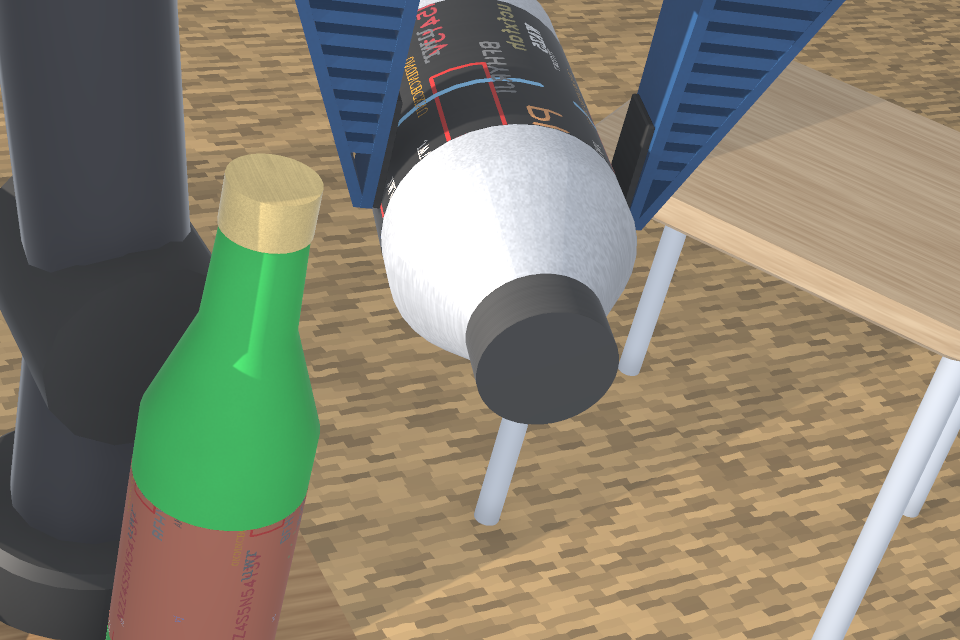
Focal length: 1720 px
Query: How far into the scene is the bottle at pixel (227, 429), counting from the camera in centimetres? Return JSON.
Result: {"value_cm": 54.3}
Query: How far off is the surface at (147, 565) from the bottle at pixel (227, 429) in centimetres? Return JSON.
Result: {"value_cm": 6.6}
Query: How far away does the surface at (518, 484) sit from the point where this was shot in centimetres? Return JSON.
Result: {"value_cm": 193.3}
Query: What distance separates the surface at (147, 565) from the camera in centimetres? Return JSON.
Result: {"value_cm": 57.6}
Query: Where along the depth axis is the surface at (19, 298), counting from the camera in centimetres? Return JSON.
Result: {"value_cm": 59.8}
